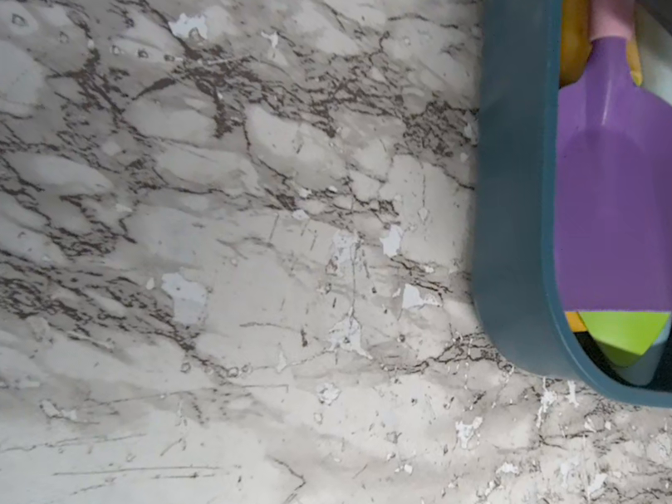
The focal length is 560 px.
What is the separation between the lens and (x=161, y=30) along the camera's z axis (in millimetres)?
215

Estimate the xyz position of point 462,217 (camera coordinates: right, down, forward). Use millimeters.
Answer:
(58, -14, 248)

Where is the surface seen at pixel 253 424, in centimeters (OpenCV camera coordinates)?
(-2.8, 5.8, 20.3)

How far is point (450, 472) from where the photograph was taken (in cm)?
22.6

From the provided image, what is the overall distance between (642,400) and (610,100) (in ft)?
0.360

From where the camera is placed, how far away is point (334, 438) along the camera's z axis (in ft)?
0.694

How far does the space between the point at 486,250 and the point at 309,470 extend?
0.351 ft

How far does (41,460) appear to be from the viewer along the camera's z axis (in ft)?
0.594

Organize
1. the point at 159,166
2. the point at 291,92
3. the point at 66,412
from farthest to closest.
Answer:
the point at 291,92
the point at 159,166
the point at 66,412

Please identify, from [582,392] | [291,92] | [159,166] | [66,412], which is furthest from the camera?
[582,392]

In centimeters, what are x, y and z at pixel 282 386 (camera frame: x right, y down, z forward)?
(-1.8, 4.7, 20.8)

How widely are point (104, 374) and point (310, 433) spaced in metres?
0.071

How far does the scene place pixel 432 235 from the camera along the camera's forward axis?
0.789ft

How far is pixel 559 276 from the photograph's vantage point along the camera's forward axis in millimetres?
204

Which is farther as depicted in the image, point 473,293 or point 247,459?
point 473,293

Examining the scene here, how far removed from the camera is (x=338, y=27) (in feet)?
0.787

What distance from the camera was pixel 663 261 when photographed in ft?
0.651

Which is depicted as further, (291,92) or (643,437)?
(643,437)

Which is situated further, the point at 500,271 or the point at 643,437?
the point at 643,437

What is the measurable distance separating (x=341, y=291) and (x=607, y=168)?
11.5 cm

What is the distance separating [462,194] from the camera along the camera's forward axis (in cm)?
25.0

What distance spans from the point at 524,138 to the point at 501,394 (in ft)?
0.351

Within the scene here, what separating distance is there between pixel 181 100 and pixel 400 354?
118 millimetres
